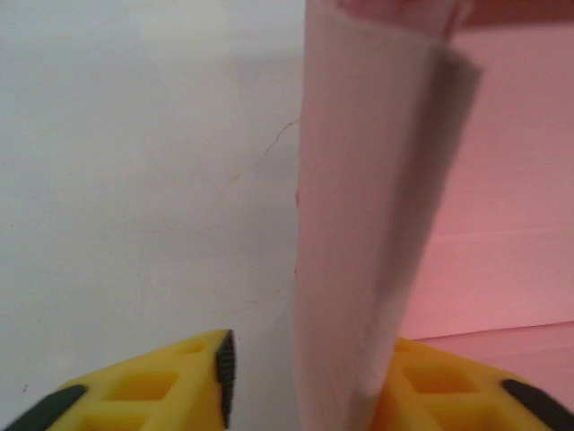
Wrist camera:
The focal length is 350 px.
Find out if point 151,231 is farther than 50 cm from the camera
No.

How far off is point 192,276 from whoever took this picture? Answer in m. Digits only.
0.193

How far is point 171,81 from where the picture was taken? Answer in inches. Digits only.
9.2

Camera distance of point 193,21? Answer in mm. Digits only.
251

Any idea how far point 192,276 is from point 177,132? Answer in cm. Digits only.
9.2

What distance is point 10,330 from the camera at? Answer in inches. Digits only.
7.2

